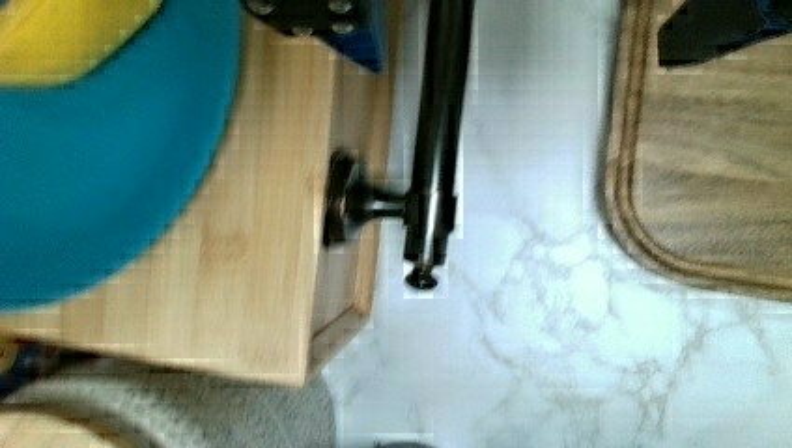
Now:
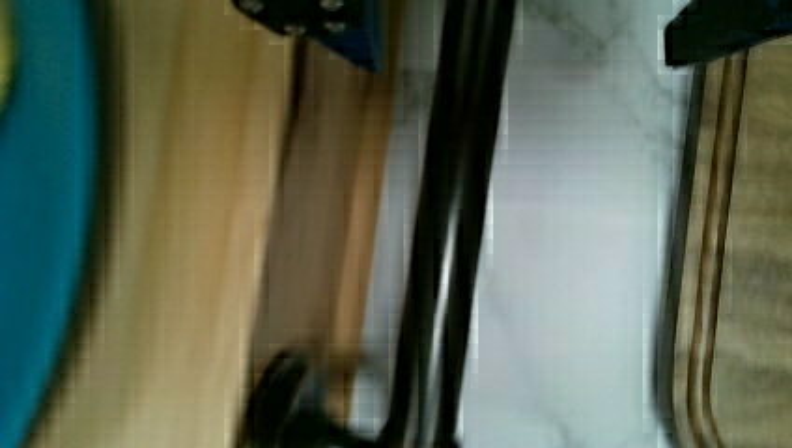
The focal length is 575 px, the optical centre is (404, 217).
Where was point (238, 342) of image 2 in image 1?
[326, 111]
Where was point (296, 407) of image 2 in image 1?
[351, 179]
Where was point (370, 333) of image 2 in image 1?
[393, 167]
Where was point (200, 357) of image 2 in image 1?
[304, 121]
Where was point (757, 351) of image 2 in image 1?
[664, 160]
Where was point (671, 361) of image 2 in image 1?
[604, 169]
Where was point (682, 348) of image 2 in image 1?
[612, 158]
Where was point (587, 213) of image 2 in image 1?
[549, 73]
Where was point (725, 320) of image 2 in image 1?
[643, 140]
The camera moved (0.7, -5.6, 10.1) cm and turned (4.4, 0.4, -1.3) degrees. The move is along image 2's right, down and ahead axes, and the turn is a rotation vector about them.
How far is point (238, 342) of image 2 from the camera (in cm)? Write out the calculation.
Same point in image 1: (326, 111)
Lens distortion: small
Without the rotation = (326, 111) rotated by (-4.4, -0.4, 1.3) degrees = (325, 154)
Disparity in y = 154 - 342 = -188 px
Pixels from centre = 154 - 217 = -63 px
Depth = (focal length × move down - pixels from centre × move ahead) / disparity = (575 × (-5.6) - (-63) × 10.1) / (-188) = (-3220 - (-636.3)) / (-188) = -2583.7 / (-188) = 13.7 cm
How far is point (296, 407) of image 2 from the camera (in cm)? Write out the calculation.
Same point in image 1: (351, 179)
Lens distortion: small
Without the rotation = (351, 179) rotated by (-4.4, -0.4, 1.3) degrees = (347, 222)
Disparity in y = 222 - 407 = -185 px
Pixels from centre = 222 - 217 = 5 px
Depth = (focal length × move down - pixels from centre × move ahead) / disparity = (575 × (-5.6) - 5 × 10.1) / (-185) = (-3220 - 50.5) / (-185) = -3270.5 / (-185) = 17.7 cm
